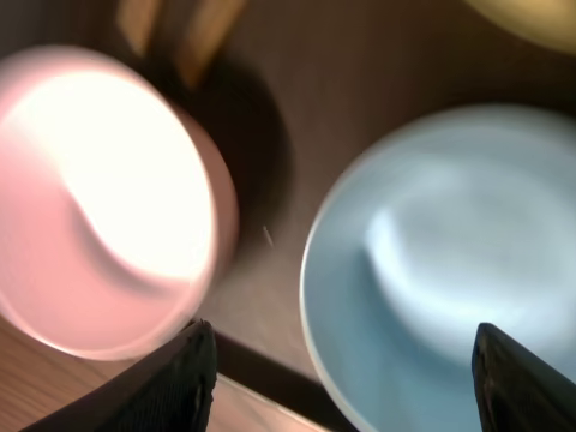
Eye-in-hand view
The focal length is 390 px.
[request] sideways offset the pale pink bowl at <91, 205> vs gripper
Tell me briefly.
[reply] Probably 13.5 centimetres to the left.
[request] Operator question: is the light blue bowl at <501, 240> to the gripper's left in this view? Write 1 for yes and 0 for no.
[reply] 0
[request] How far should the end effector advance along its axis to be level with the light blue bowl at <501, 240>? Tell me briefly.
[reply] About 8.5 centimetres.
[request] Moving forward 4.9 centimetres along where it's aimed, does the hand stay short of the pale pink bowl at <91, 205>? Write 1 for yes and 0 for no.
[reply] 1
